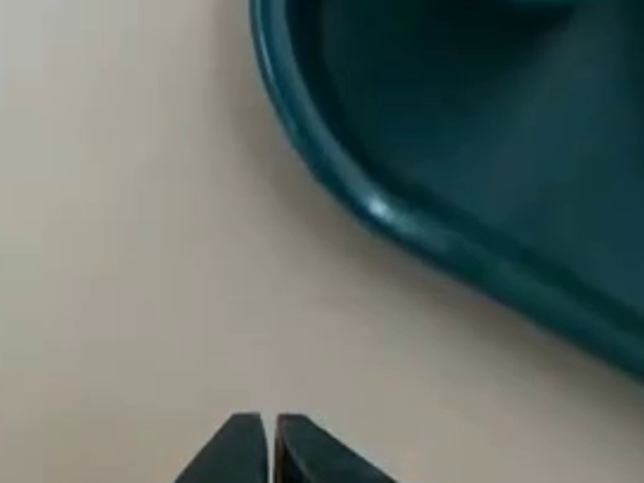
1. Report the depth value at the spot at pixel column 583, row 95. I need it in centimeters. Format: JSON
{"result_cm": 22.3}
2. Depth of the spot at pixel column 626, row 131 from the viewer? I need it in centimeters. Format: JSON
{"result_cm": 22.4}
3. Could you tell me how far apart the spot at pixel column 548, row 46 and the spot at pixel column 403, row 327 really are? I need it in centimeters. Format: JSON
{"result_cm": 8.5}
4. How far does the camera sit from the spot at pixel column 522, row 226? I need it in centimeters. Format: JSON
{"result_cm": 21.3}
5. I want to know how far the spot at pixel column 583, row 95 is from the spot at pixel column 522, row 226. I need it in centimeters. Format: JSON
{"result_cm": 4.0}
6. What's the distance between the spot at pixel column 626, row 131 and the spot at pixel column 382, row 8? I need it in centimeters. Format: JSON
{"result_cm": 7.4}
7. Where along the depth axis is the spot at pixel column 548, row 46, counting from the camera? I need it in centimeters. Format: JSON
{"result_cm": 22.2}
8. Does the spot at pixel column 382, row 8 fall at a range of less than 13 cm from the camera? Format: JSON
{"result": false}
